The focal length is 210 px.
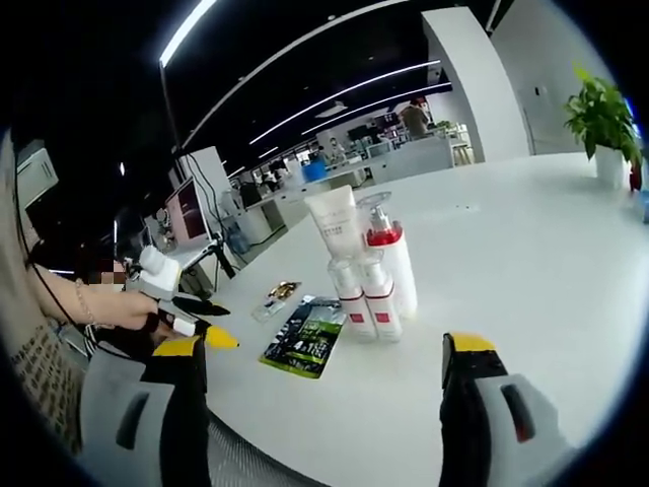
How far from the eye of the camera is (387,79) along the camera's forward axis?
12.069ft

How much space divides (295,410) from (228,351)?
0.198 metres

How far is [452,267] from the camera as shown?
30.5cm

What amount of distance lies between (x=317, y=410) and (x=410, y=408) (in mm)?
99

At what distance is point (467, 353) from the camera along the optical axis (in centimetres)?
6.7

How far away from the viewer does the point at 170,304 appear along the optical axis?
254mm

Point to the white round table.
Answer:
[527,232]

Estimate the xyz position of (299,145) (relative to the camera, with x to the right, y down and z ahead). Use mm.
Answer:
(-614, -2541, 5169)

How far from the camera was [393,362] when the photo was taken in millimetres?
207

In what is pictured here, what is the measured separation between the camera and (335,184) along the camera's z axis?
3135 millimetres

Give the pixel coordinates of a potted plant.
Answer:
(603,121)

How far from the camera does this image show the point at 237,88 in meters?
2.468

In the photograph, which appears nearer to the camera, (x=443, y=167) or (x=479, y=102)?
(x=443, y=167)

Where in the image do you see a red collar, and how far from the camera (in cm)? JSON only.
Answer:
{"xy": [383, 237], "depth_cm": 22.0}

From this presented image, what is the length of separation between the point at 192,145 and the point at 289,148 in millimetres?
2503

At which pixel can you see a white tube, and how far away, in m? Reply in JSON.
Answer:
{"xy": [336, 221], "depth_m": 0.245}

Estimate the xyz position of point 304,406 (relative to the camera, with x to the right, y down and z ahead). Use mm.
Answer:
(-21, 187, 191)

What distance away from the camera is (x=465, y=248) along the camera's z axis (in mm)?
329

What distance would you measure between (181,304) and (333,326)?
0.264 metres

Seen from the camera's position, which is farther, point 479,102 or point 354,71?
point 354,71

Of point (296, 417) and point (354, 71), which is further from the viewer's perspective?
point (354, 71)
